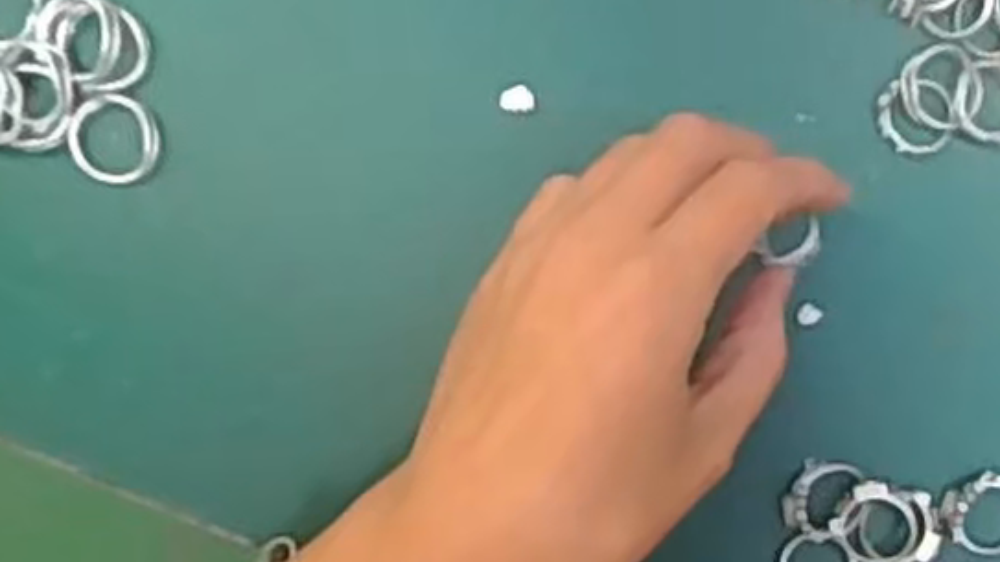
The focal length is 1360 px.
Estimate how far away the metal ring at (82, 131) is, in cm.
35.1
